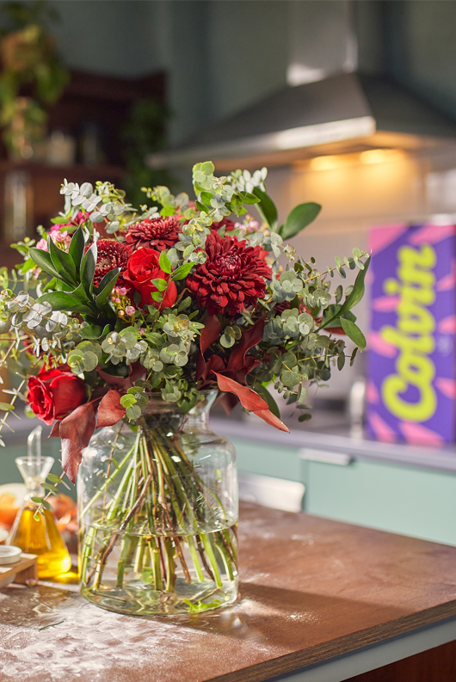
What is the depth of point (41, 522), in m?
1.154
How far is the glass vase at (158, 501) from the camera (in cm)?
101.3
